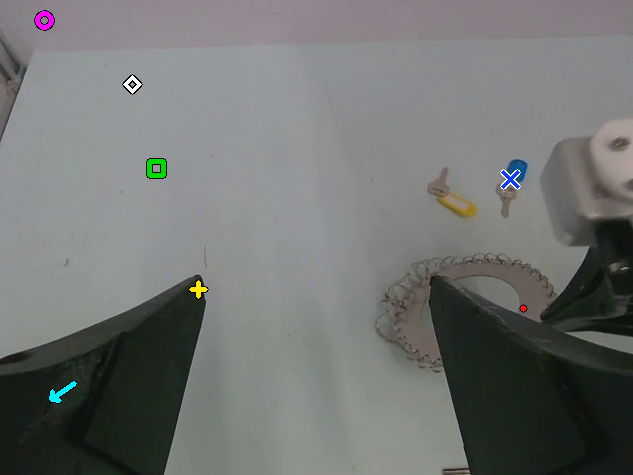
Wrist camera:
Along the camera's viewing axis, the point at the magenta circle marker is 546 mm out.
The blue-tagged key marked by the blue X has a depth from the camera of 503 mm.
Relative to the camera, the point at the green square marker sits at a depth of 474 mm.
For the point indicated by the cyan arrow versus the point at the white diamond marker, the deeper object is the point at the white diamond marker.
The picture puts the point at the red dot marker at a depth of 342 mm.
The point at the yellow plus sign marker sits 144 mm from the camera.
